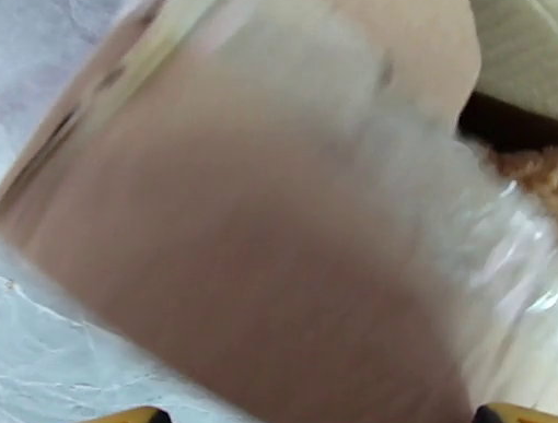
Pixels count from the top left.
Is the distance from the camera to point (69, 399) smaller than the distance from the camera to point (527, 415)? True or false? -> False
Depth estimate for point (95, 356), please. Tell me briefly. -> It's 22.0 centimeters away.
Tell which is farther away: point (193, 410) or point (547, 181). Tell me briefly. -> That would be point (193, 410).
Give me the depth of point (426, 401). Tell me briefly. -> Approximately 8.9 centimeters.
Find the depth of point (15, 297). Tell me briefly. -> Close to 21.0 centimeters.
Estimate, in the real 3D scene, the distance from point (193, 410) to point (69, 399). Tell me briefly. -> roughly 7.0 centimeters
